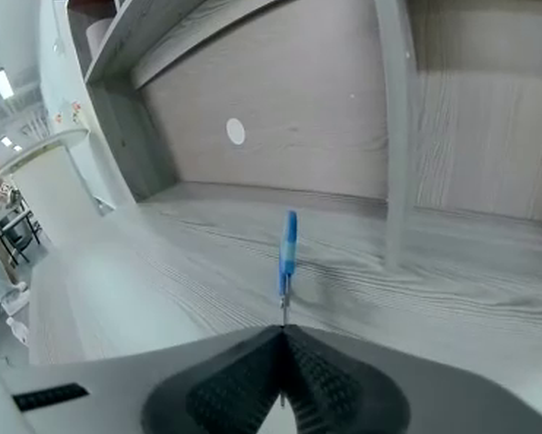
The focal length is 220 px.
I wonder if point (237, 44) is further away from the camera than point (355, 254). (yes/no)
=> yes
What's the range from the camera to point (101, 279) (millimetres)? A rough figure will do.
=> 286mm
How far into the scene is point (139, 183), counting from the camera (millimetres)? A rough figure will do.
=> 544mm
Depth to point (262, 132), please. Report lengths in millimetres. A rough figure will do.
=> 354mm
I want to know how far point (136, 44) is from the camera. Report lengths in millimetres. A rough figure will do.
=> 315mm
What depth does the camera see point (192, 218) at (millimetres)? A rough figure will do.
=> 383mm
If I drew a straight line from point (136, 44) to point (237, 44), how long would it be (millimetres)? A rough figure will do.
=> 211mm
